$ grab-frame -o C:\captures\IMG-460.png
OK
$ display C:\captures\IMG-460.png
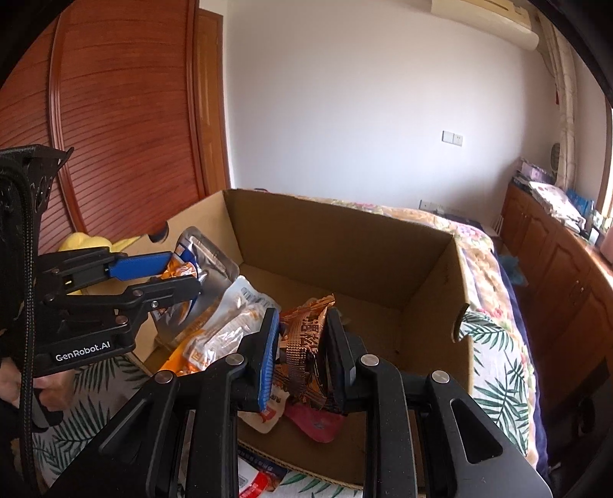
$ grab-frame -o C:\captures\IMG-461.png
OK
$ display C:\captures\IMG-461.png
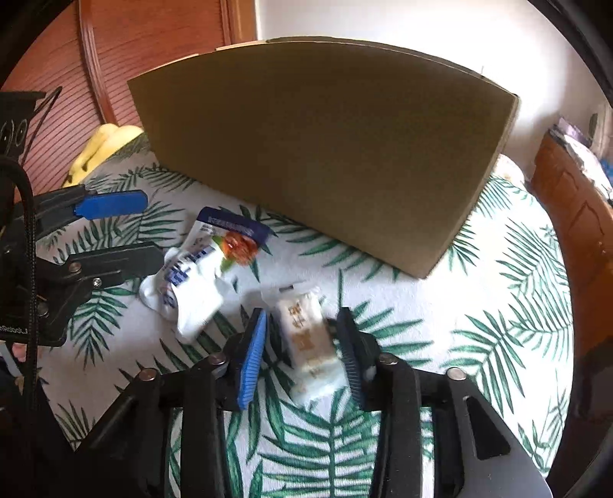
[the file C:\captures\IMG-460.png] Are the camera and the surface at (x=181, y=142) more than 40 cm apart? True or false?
True
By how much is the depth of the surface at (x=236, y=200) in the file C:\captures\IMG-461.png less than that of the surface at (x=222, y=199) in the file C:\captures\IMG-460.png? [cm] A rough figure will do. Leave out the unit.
12
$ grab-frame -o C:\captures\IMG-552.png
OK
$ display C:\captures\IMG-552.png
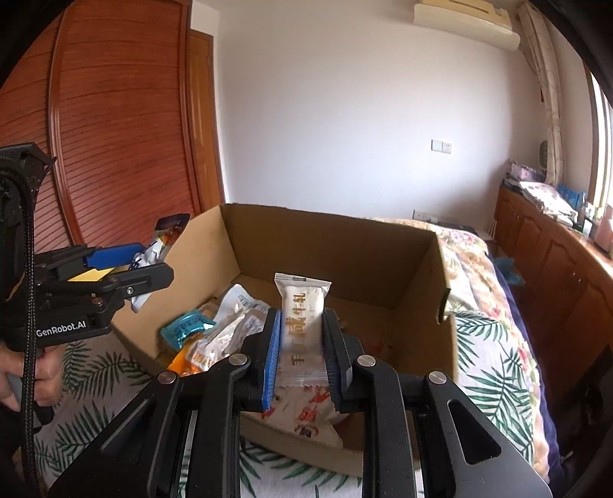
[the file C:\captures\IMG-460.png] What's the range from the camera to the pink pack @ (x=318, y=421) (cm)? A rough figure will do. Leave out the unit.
17
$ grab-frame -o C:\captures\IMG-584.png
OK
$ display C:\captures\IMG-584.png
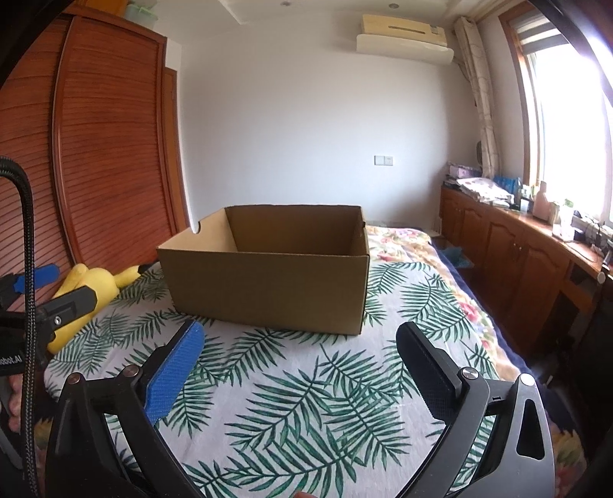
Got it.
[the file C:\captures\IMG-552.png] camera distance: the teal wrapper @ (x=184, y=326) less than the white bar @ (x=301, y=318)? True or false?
False
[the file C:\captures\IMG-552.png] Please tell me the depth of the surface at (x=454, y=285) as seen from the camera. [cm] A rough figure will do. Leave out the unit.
71
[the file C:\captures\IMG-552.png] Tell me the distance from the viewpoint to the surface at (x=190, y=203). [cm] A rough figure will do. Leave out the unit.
111
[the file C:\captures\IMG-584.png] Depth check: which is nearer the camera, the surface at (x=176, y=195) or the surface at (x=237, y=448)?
surface at (x=237, y=448)
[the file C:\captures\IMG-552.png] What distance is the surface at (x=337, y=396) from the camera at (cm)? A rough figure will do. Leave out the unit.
7
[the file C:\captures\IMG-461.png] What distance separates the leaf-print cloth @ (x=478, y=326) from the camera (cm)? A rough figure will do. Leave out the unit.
11
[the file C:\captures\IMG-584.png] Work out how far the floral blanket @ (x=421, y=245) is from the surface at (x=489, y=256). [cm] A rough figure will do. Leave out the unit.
59
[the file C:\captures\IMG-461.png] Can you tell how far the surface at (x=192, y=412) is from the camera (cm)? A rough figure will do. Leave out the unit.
5
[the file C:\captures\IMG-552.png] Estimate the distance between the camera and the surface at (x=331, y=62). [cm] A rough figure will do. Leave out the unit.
134
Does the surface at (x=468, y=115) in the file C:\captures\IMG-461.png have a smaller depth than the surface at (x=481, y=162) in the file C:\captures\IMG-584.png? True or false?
True
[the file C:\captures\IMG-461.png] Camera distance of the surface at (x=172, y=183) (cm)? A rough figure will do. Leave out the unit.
21
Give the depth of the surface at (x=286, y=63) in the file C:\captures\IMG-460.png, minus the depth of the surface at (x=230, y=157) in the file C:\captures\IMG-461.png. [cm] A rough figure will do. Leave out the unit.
126
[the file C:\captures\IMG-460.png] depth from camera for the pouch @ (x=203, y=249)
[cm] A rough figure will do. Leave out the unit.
17
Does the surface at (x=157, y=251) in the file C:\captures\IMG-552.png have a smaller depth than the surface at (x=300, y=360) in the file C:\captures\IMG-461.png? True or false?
False
